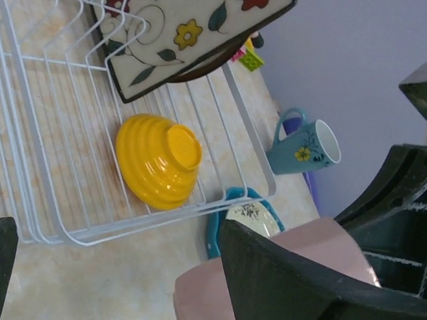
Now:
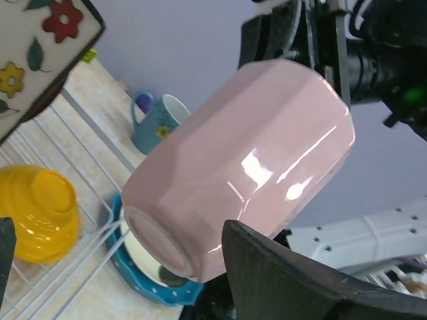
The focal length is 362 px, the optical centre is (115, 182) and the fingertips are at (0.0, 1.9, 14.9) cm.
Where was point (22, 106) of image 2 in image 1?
[188, 58]
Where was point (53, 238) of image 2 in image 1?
[171, 186]
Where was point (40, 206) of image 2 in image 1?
[169, 153]
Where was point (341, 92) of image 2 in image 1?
out of view
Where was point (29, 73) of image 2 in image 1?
[206, 32]
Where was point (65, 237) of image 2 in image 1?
[180, 190]
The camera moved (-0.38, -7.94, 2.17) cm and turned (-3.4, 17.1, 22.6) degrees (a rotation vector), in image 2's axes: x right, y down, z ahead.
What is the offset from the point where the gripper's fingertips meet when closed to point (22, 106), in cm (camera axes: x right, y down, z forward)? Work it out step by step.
Match in image 1: (188, 58)
Lens distortion: small
Without the rotation = (188, 58) rotated by (3.4, -17.1, -22.6) degrees = (23, 35)
Parallax in y = 35 − 106 = -71 px
Pixels from centre = 35 − 182 = -147 px
Depth = (focal length × move down − pixels from centre × move ahead) / parallax = (362 × (-7.94) − (-147) × 2.17) / (-71) = (-2874.28 − (-318.99)) / (-71) = -2555.29 / (-71) = 36.0 cm
Right of the camera = (x − centre x) × depth / focal length = (22 − 115) × 36.0 / 362 = -9.2 cm
Down from the camera = (y − centre y) × depth / focal length = (106 − 182) × 36.0 / 362 = -7.6 cm
From the fingertips = (right, down, depth) − fingertips = (-9.2, -7.6, 36.0) − (0.0, 1.9, 14.9) = (-9.2, -9.5, 21.1) cm
Would closing now pinch that exact spot? no
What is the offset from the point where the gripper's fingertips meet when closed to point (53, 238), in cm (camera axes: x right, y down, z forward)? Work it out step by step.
Match in image 1: (171, 186)
Lens distortion: small
Without the rotation = (171, 186) rotated by (3.4, -17.1, -22.6) degrees = (58, 164)
Parallax in y = 164 − 238 = -74 px
Pixels from centre = 164 − 182 = -18 px
Depth = (focal length × move down − pixels from centre × move ahead) / parallax = (362 × (-7.94) − (-18) × 2.17) / (-74) = (-2874.28 − (-39.06)) / (-74) = -2835.22 / (-74) = 38.3 cm
Right of the camera = (x − centre x) × depth / focal length = (53 − 115) × 38.3 / 362 = -6.6 cm
Down from the camera = (y − centre y) × depth / focal length = (238 − 182) × 38.3 / 362 = 5.9 cm
From the fingertips = (right, down, depth) − fingertips = (-6.6, 5.9, 38.3) − (0.0, 1.9, 14.9) = (-6.6, 4.0, 23.4) cm
Would closing now pinch that exact spot? no
